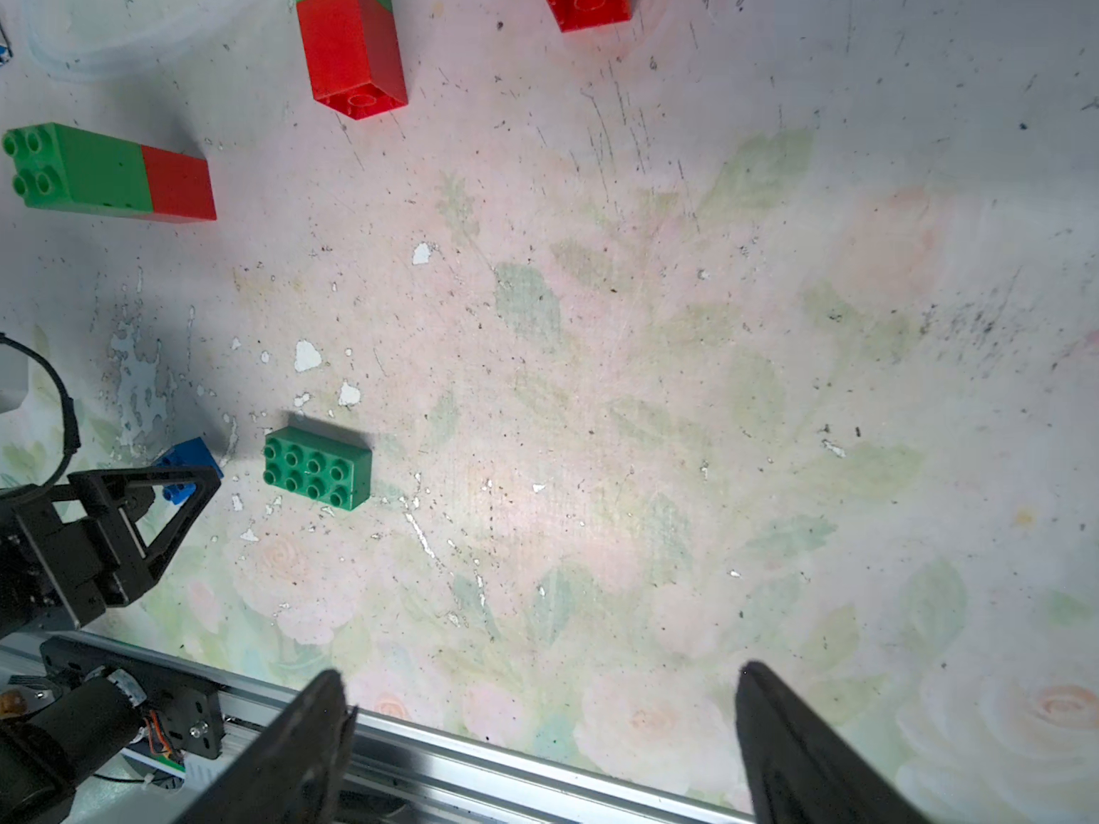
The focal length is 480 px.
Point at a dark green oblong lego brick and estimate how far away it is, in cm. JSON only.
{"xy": [79, 172], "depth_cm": 22.9}
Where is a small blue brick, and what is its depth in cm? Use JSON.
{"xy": [198, 451], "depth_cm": 33.6}
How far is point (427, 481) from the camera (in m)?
0.299
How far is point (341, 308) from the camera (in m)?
0.287
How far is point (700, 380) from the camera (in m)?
0.241
